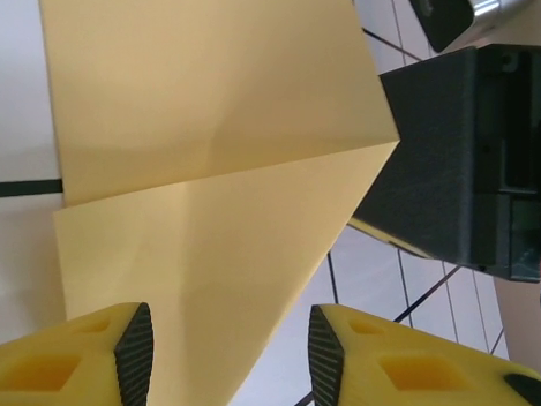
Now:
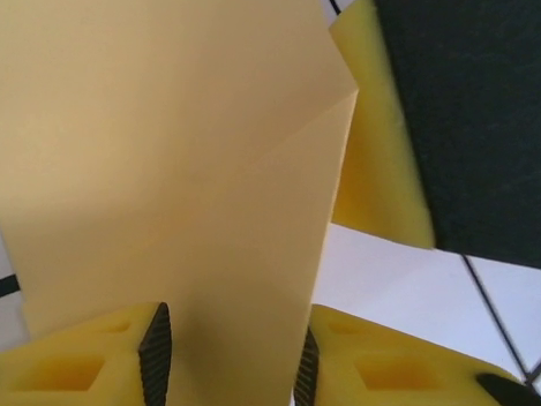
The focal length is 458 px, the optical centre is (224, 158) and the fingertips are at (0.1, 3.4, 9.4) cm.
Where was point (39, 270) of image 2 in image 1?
[78, 181]
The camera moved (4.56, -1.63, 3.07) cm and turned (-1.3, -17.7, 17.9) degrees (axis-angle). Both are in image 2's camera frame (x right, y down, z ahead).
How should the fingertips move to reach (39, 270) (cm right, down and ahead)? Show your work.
Same point in image 1: (78, 181)
Lens distortion: small
Without the rotation = (78, 181) rotated by (1.3, 17.7, -17.9) degrees = (234, 190)
Shift in x = 234 - 39 = 195 px
Pixels from centre = 234 - 224 = 10 px
Depth = (focal length · move right - pixels from centre · move ahead) / shift = (458 · 4.56 - 10 · 3.07) / 195 = (2088.48 - 30.7) / 195 = 2057.78 / 195 = 10.6 cm
Right of the camera = (x - centre x) · depth / focal length = (39 - 224) · 10.6 / 458 = -4.3 cm
Down from the camera = (y - centre y) · depth / focal length = (270 - 158) · 10.6 / 458 = 2.6 cm
From the fingertips = (right, down, depth) - fingertips = (-4.3, 2.6, 10.6) - (0.1, 3.4, 9.4) = (-4.4, -0.8, 1.2) cm
If I closed now, would that point be between the fingertips? maybe
